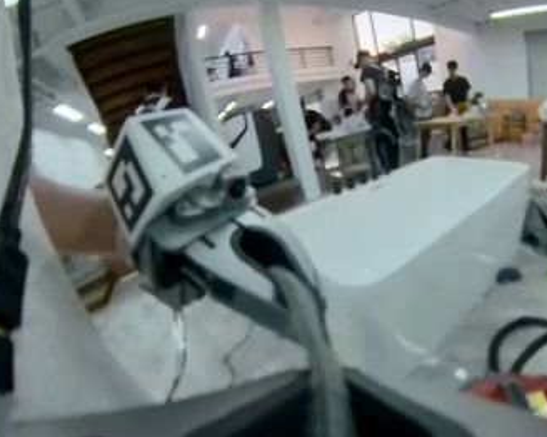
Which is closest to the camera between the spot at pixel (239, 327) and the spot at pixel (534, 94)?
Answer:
the spot at pixel (239, 327)
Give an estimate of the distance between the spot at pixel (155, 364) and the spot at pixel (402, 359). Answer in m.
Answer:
approx. 1.37 metres
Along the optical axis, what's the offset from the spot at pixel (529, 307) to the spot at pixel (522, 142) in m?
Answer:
approx. 2.93 metres
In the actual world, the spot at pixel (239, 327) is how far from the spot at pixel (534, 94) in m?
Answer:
approx. 7.10 metres
